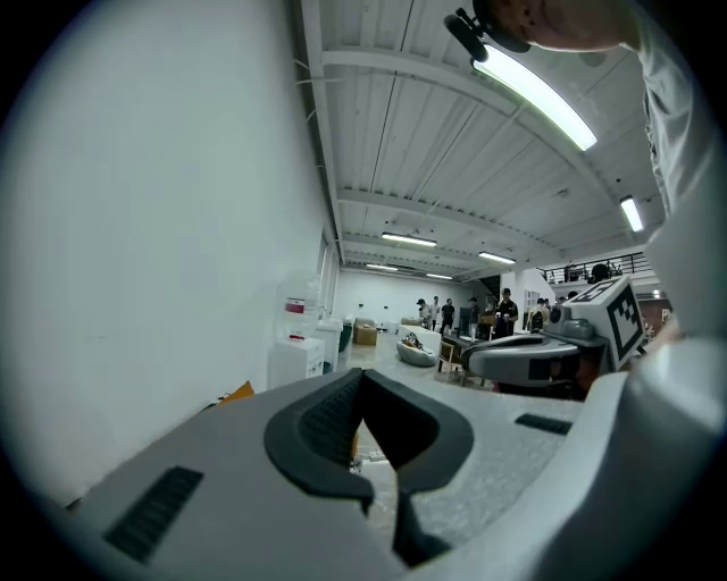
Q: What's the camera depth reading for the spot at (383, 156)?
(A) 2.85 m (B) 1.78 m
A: B
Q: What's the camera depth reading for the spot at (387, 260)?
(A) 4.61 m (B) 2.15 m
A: A
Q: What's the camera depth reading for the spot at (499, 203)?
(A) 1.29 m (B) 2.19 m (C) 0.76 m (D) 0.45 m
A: B
